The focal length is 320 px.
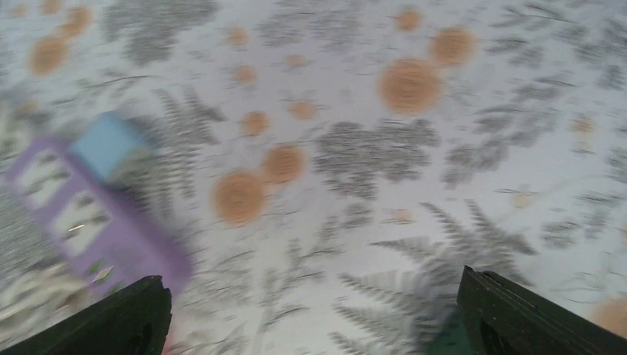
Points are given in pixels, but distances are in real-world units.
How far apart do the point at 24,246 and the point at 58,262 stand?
1.46 inches

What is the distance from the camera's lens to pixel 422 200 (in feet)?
0.686

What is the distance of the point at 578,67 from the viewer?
8.16 inches

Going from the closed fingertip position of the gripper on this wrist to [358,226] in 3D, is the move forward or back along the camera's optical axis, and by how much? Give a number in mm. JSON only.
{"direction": "forward", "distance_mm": 118}

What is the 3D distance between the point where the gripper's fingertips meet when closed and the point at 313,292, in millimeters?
122

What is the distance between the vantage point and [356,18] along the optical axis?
0.797 ft

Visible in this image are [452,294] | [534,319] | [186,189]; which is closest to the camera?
[534,319]

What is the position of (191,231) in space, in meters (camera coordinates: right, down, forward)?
(-0.091, 0.038, 0.234)

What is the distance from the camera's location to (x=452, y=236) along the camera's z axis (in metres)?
0.202

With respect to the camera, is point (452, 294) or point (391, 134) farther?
point (391, 134)

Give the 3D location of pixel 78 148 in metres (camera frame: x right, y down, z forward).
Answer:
(-0.175, -0.024, 0.233)

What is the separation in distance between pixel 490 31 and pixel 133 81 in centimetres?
28.4

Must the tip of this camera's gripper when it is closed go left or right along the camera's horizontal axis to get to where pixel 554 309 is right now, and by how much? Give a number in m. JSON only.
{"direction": "right", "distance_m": 0.049}

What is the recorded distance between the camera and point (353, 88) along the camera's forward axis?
23.3 cm

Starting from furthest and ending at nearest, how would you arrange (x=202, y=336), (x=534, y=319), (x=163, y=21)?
1. (x=163, y=21)
2. (x=202, y=336)
3. (x=534, y=319)

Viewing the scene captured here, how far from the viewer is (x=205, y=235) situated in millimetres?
231

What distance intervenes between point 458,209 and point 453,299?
5.6 cm

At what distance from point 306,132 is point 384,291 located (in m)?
0.122

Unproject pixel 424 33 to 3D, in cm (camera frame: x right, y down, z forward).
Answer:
(8.0, -10.7, 23.1)

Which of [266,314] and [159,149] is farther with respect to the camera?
[159,149]

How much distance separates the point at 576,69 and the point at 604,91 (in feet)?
0.070

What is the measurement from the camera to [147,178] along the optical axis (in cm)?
24.9

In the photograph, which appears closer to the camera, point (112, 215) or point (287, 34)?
point (112, 215)

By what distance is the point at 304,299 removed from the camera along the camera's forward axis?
21.1 cm

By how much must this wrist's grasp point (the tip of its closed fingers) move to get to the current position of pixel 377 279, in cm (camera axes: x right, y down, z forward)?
(3.9, 3.0, 11.0)

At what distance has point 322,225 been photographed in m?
0.218

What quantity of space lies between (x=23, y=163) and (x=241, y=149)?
163mm
